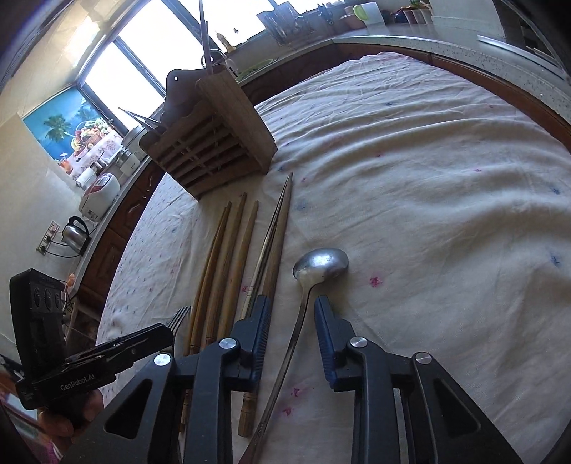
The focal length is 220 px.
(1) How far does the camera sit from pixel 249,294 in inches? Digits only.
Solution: 6.2
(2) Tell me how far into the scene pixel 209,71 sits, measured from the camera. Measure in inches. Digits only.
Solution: 7.1
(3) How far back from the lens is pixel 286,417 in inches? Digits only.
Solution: 3.8
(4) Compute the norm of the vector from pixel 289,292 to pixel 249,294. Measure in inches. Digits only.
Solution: 1.3
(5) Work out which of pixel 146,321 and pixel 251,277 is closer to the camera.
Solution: pixel 251,277
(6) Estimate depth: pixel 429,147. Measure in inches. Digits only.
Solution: 5.9
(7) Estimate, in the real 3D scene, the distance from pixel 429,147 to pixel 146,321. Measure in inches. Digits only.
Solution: 13.9
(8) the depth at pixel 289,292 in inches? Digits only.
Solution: 5.7
